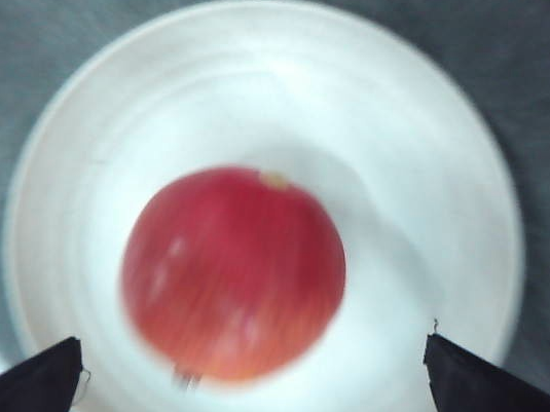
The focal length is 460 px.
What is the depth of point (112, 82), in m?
0.176
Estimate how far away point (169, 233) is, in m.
0.131
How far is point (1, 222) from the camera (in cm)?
21.2
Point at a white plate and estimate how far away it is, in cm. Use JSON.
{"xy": [300, 89], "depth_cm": 18.1}
